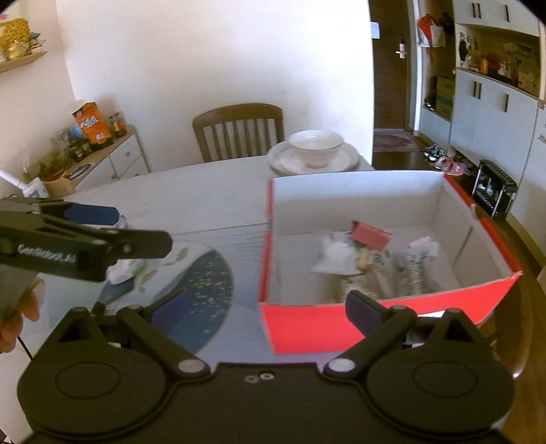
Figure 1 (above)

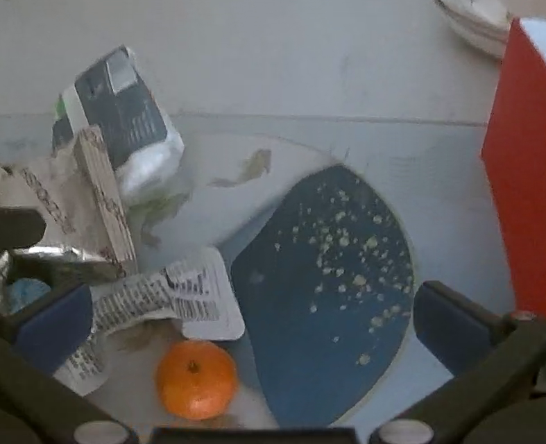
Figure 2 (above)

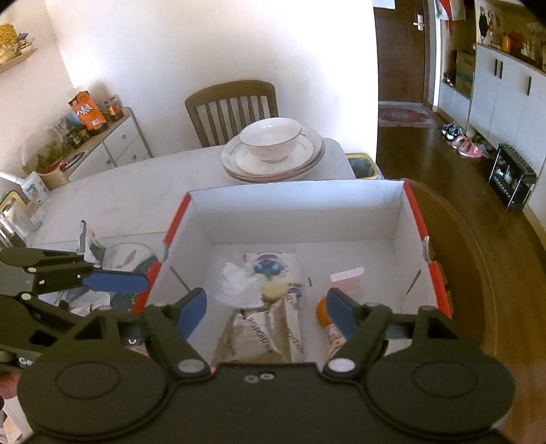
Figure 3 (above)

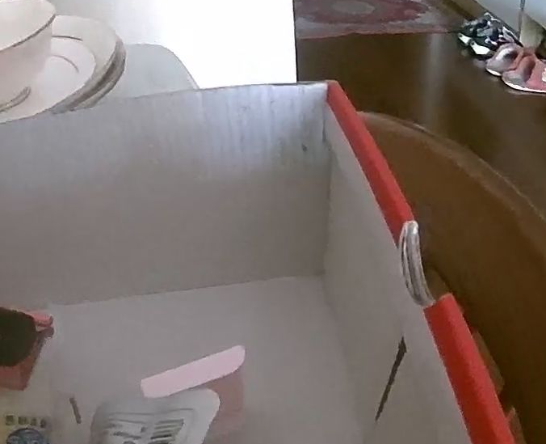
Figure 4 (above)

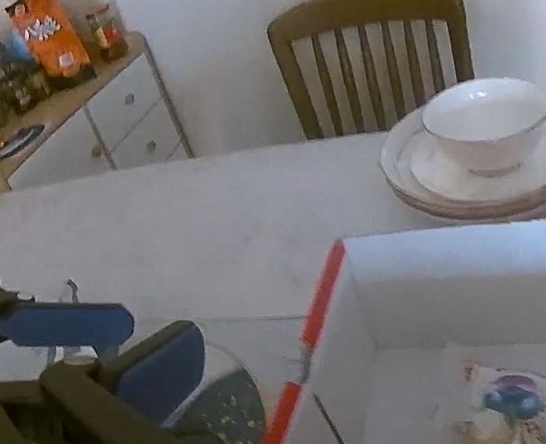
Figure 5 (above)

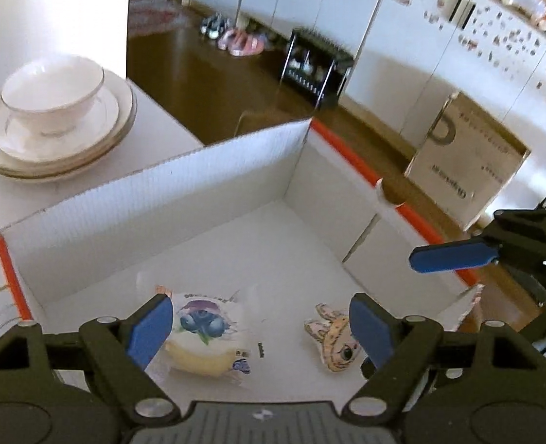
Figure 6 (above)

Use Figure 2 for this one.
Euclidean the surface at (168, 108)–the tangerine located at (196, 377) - 0.262 metres
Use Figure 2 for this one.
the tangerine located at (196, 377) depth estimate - 0.216 metres
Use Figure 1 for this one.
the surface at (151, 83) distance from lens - 1.051 metres
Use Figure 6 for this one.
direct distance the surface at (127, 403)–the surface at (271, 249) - 0.300 metres
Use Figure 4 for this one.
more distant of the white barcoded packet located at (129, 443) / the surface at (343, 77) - the surface at (343, 77)
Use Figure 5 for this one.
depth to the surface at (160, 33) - 1.433 metres
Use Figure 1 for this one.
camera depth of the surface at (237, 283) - 0.363 metres
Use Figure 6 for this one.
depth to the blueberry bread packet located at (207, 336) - 0.243 metres
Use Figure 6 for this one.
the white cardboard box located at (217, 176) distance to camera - 0.296 metres
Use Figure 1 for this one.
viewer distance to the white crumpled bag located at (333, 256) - 0.294 metres
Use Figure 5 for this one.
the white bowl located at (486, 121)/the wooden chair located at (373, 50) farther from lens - the wooden chair
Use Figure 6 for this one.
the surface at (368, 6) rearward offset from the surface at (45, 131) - 1.294 metres
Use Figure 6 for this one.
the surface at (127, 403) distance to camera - 0.060 metres
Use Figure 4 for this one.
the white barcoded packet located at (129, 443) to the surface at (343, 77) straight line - 2.057 metres
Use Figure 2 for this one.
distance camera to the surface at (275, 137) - 0.382 metres
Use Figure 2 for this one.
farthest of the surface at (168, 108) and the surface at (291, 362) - the surface at (168, 108)
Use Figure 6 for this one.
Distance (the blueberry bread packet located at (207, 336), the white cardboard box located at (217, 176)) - 0.129 metres
